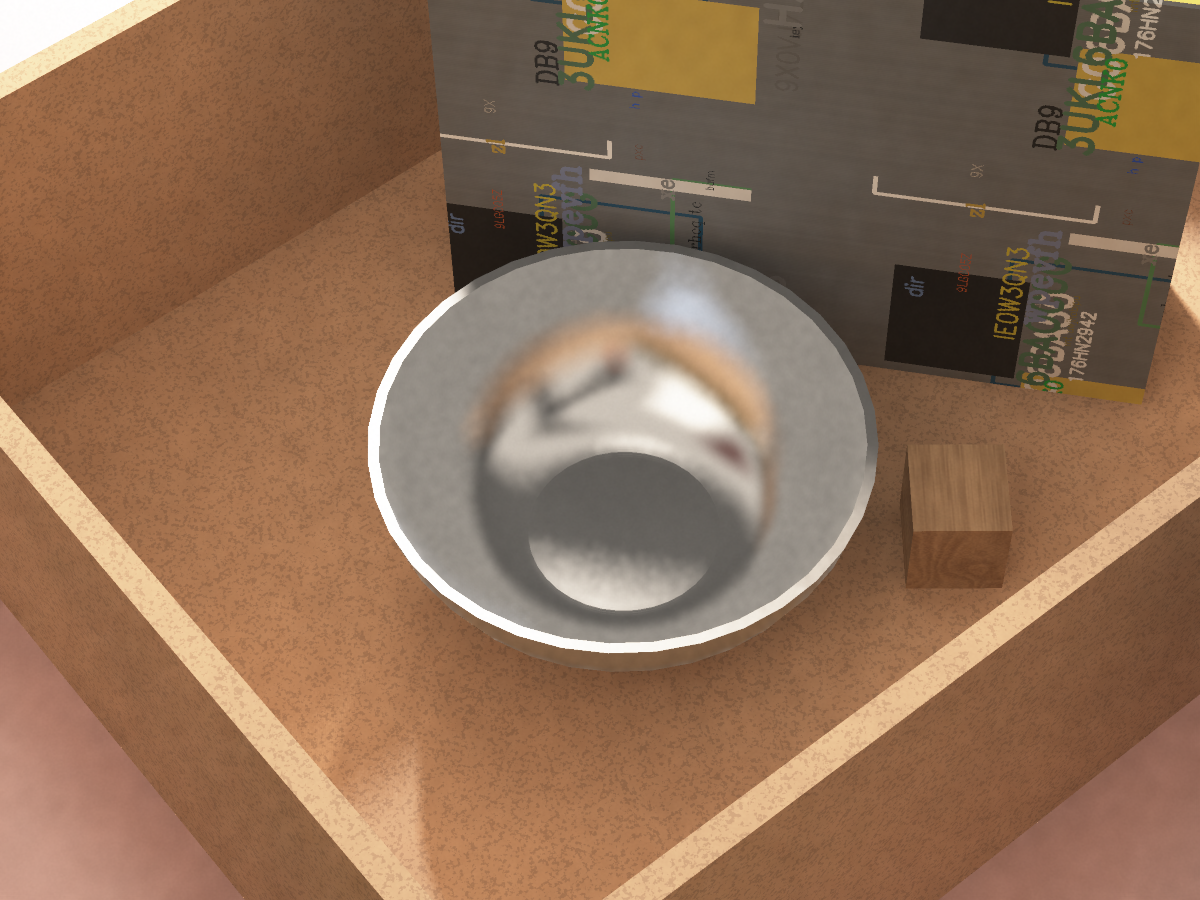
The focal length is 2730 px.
Q1. What's the camera's distance to the bowl at pixel (622, 453)? (Unit: millimeters)
A1. 793 millimeters

Q2. Range to the surface at (176, 191)? (Unit: millimeters)
A2. 797 millimeters

Q3. How far does the bowl at pixel (622, 453) sit from the surface at (737, 658)? (Unit: millimeters)
A3. 75 millimeters

Q4. How far is the block at pixel (955, 516) from where the picture was taken? (Unit: millimeters)
A4. 748 millimeters

Q5. How far off is the surface at (535, 746) from whoever took this picture? (Unit: millimeters)
A5. 741 millimeters

Q6. From the surface at (153, 553), how far is the block at pixel (955, 516)? (Unit: millimeters)
A6. 227 millimeters

Q7. the camera and the surface at (427, 879) less than 1100 millimeters apart? Write 1 for yes and 0 for no.
A7. 1

Q8. Estimate how far from the lens the surface at (153, 553) is. (Unit: millimeters)
A8. 780 millimeters

